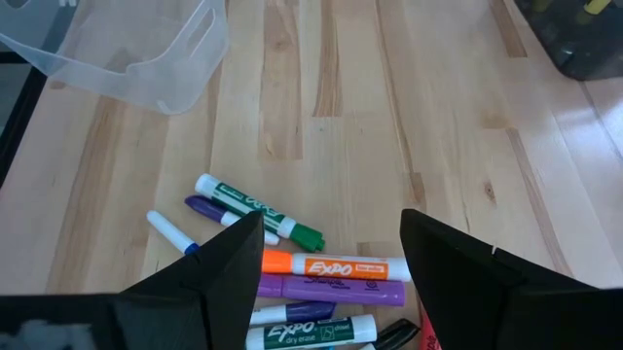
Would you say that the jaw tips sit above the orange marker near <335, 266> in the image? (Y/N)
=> Y
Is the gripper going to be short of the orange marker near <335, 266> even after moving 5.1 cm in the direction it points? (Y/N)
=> Y
